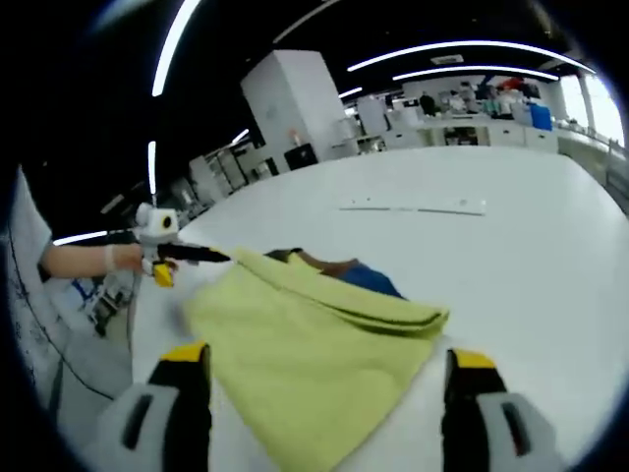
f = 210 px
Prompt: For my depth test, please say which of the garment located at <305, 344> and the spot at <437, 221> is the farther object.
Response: the spot at <437, 221>

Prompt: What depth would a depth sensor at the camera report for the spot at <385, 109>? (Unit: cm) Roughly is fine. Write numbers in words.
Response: one hundred eighty-five centimetres

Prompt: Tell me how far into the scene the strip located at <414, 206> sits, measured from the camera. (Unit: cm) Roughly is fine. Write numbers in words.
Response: thirty-three centimetres

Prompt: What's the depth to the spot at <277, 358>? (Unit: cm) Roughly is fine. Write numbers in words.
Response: eighteen centimetres

